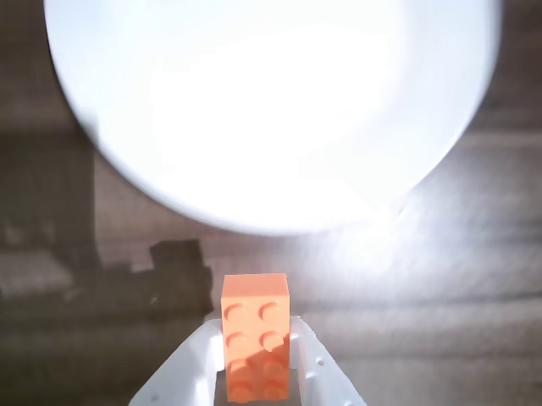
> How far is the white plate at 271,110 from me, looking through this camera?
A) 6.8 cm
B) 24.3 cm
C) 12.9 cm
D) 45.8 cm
C
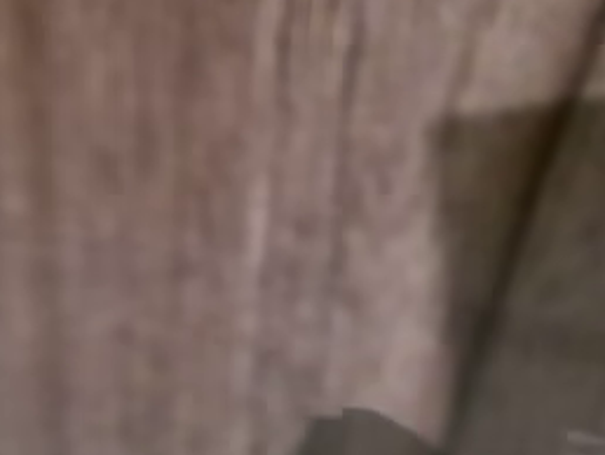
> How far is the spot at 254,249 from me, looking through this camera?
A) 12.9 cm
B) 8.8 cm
A
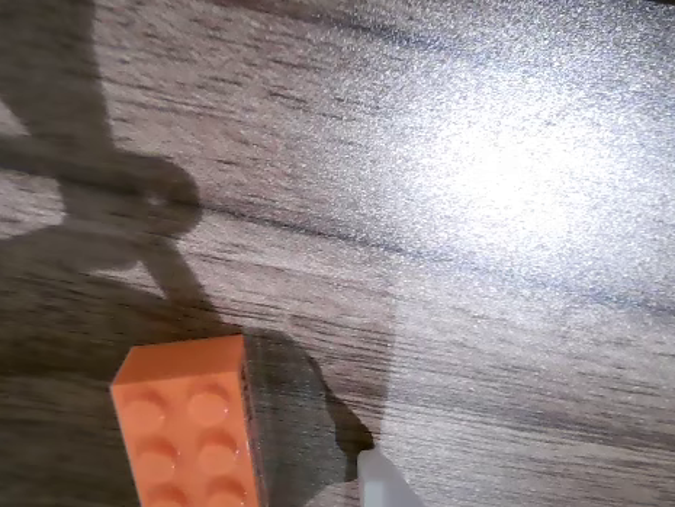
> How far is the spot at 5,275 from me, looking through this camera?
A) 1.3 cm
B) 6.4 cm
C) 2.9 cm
B
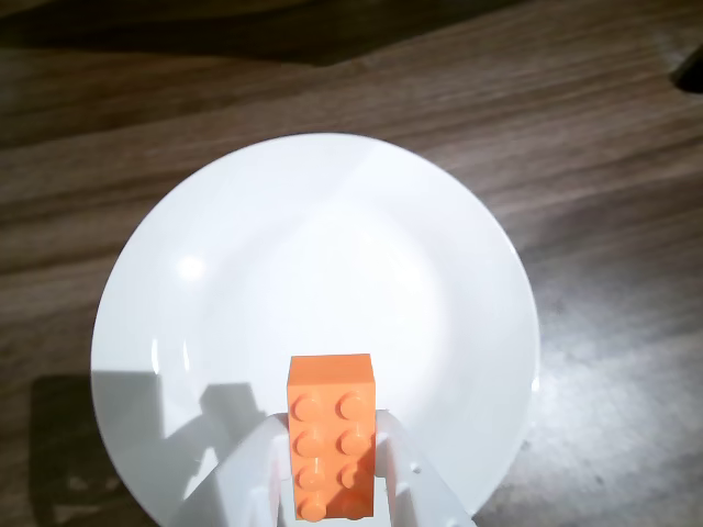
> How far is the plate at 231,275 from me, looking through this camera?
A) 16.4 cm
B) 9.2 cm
A
